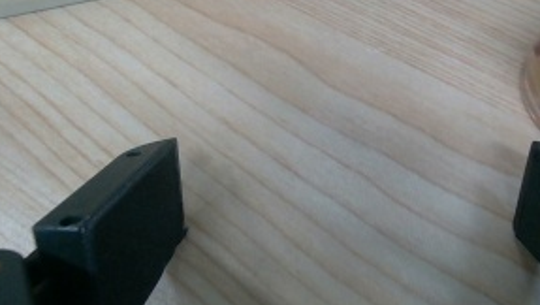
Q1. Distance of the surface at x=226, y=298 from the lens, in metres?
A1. About 0.097 m.

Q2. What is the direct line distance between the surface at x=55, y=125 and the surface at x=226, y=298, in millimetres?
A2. 71 mm

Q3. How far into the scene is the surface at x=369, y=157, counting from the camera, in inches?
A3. 4.3 in.

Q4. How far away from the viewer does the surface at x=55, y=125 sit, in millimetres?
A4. Roughly 123 mm from the viewpoint.

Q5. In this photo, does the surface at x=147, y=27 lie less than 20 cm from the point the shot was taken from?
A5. yes

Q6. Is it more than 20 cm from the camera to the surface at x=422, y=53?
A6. no

